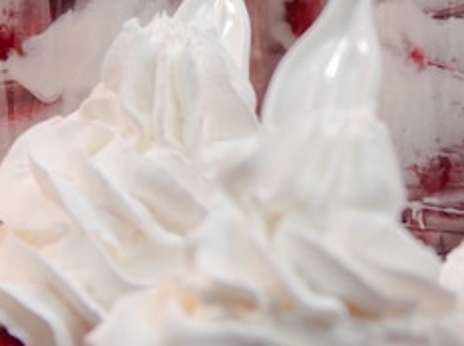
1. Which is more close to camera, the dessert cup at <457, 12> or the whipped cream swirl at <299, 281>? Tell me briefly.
That would be the whipped cream swirl.
